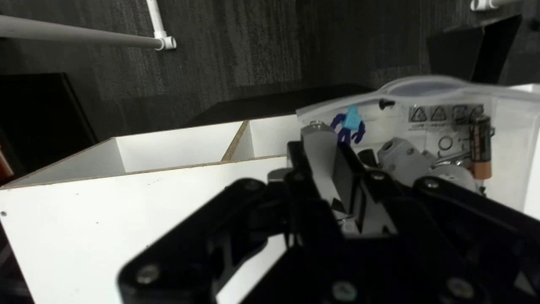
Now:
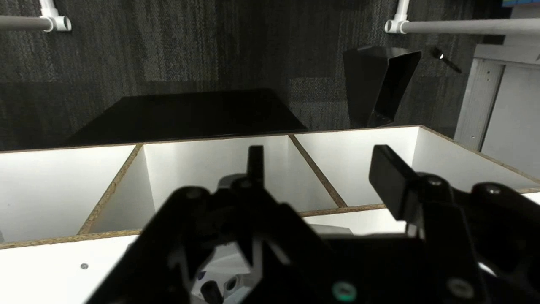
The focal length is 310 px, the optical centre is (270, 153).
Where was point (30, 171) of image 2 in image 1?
[159, 148]
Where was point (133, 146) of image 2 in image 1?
[241, 122]
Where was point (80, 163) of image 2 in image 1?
[198, 139]
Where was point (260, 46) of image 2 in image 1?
[339, 41]
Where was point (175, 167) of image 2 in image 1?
[277, 142]
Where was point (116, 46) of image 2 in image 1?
[212, 57]
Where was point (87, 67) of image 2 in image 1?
[188, 78]
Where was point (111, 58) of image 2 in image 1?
[207, 68]
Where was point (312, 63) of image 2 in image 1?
[394, 52]
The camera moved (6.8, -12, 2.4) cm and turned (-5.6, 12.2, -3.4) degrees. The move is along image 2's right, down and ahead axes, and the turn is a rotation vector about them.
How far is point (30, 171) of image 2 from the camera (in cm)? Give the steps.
Same point in image 1: (159, 148)
Lens distortion: small
With the camera's turn undone = (159, 148) rotated by (5.6, -12.2, 3.4) degrees = (77, 106)
Disparity in y = 106 - 171 = -65 px
Pixels from centre = 106 - 153 = -47 px
Depth = (focal length · move down - pixels from centre · move ahead) / disparity = (310 · (-12) - (-47) · 2.4) / (-65) = (-3720 - (-112.8)) / (-65) = -3607.2 / (-65) = 55.5 cm
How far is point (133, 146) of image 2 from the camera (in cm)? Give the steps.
Same point in image 1: (241, 122)
Lens distortion: small
With the camera's turn undone = (241, 122) rotated by (5.6, -12.2, 3.4) degrees = (174, 85)
Disparity in y = 85 - 146 = -61 px
Pixels from centre = 85 - 153 = -68 px
Depth = (focal length · move down - pixels from centre · move ahead) / disparity = (310 · (-12) - (-68) · 2.4) / (-61) = (-3720 - (-163.2)) / (-61) = -3556.8 / (-61) = 58.3 cm
